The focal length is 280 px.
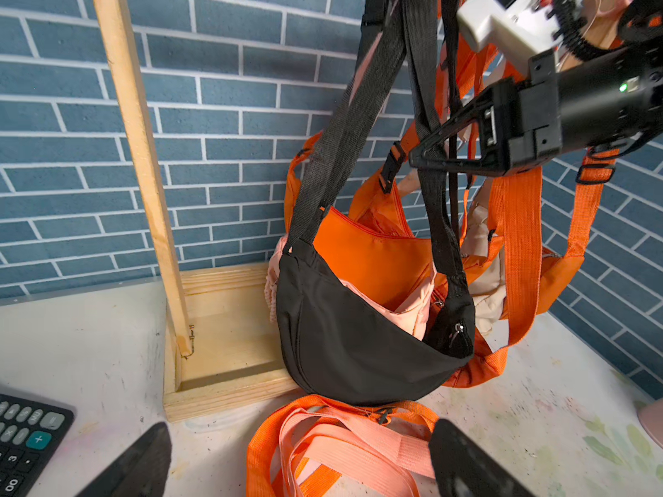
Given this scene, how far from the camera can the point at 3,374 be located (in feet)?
1.101

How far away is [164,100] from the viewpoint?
15.81 inches

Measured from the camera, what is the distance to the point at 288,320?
1.094 ft

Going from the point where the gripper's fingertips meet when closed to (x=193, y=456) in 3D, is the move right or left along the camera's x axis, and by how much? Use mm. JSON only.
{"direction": "left", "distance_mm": 167}

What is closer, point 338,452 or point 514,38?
point 514,38

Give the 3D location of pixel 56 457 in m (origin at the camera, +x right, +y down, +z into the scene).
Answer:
(-0.331, 0.235, 0.285)

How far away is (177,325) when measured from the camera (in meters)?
0.374

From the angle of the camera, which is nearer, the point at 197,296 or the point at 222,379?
the point at 222,379

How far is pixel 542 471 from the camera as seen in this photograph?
432mm

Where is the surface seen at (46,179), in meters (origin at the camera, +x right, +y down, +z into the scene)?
(-0.429, -0.098, 0.380)

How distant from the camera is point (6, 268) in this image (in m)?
0.414

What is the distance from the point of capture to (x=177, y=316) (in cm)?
36.7

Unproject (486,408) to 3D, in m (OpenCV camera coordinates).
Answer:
(0.259, 0.255, 0.486)

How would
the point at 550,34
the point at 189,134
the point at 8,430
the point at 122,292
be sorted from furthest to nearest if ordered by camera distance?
the point at 122,292, the point at 189,134, the point at 8,430, the point at 550,34

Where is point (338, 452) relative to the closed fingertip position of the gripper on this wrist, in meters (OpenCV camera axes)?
(0.019, 0.195, 0.263)

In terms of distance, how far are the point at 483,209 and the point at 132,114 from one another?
480mm

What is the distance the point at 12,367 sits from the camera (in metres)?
0.345

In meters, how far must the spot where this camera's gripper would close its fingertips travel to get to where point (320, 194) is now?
0.221

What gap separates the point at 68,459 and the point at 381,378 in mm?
393

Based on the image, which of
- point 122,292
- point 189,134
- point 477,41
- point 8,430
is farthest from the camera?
point 122,292

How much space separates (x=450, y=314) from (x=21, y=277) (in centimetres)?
70.3

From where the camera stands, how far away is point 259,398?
0.391 meters

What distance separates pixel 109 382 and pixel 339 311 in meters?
0.353

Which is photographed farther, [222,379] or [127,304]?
[127,304]

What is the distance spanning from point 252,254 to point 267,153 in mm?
234

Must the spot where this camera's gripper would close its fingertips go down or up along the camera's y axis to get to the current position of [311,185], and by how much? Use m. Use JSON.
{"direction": "up", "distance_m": 0.114}

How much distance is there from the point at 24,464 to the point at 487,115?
572mm
